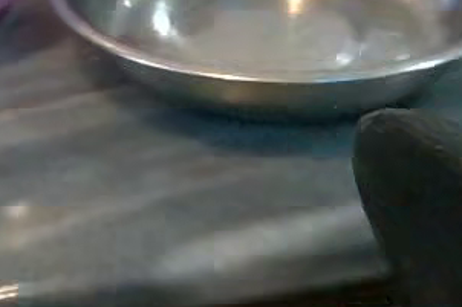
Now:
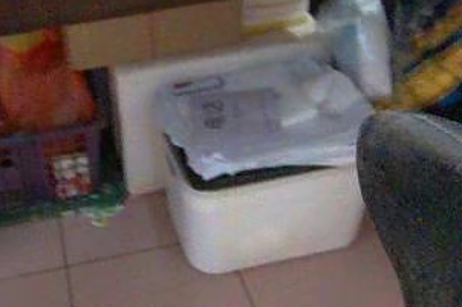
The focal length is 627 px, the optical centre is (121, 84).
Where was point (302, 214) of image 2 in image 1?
out of view
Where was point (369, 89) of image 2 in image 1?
out of view
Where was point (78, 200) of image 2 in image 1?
out of view
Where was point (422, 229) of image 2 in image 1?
on the gripper
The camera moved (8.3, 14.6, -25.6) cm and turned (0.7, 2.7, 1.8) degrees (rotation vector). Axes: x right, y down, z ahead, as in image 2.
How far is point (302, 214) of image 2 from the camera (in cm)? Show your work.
Match in image 1: out of view, so can't triangulate
Estimated depth: about 100.1 cm
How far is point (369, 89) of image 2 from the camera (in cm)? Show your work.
Match in image 1: out of view, so can't triangulate
Estimated depth: about 102.5 cm
